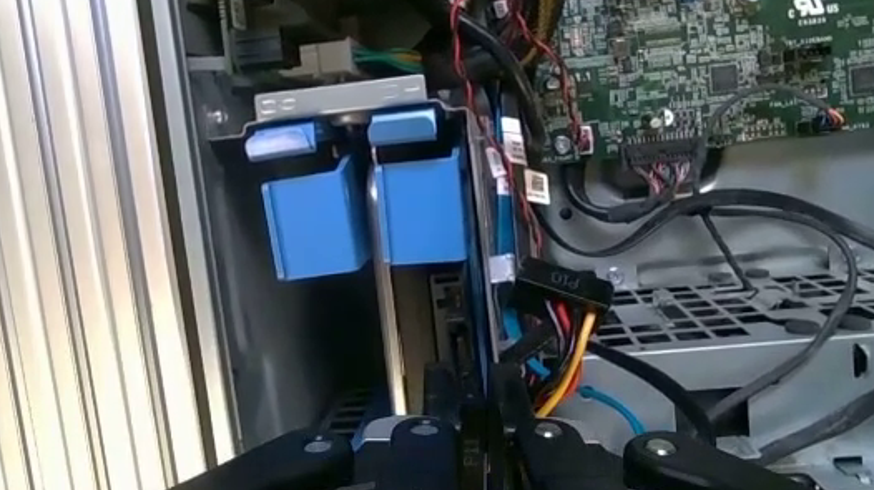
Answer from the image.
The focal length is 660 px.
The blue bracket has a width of 2 centimeters.
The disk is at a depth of 18 centimeters.
